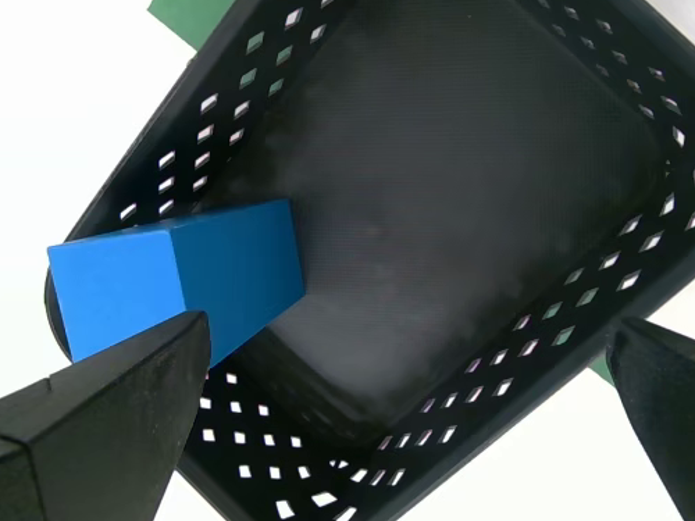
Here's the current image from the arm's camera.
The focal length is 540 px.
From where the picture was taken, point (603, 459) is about 0.205 meters away.
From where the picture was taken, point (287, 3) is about 0.156 meters away.
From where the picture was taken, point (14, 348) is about 0.263 meters away.
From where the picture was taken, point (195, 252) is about 0.150 meters away.
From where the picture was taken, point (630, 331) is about 0.098 meters away.
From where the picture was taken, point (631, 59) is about 0.141 meters away.
